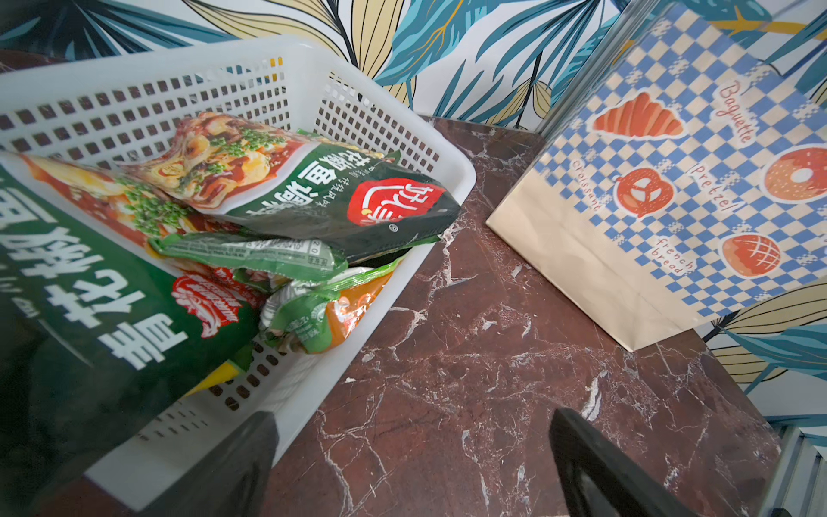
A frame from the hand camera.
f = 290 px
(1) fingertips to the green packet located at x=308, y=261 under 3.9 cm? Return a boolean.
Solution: false
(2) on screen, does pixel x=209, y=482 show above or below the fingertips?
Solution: below
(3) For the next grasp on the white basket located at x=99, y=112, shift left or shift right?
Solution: left
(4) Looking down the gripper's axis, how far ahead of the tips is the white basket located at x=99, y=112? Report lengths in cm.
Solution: 17 cm
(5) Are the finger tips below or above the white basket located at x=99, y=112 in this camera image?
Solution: below
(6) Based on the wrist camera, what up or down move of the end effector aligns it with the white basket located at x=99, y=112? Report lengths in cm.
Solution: up 8 cm
